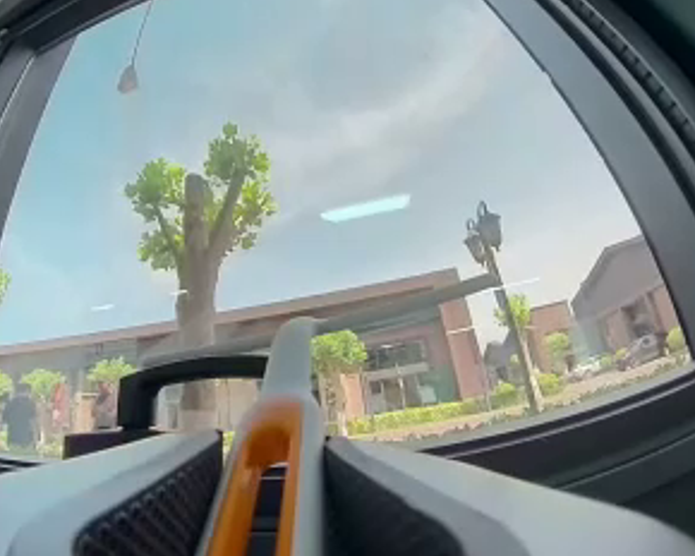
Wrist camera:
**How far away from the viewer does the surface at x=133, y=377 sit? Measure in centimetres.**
20.8 cm

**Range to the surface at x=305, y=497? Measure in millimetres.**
86 mm

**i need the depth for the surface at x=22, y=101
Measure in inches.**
18.3 in

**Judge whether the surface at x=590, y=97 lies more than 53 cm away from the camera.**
no

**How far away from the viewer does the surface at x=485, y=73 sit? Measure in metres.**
0.320 m

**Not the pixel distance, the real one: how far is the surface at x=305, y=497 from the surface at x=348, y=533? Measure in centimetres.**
1.6 cm

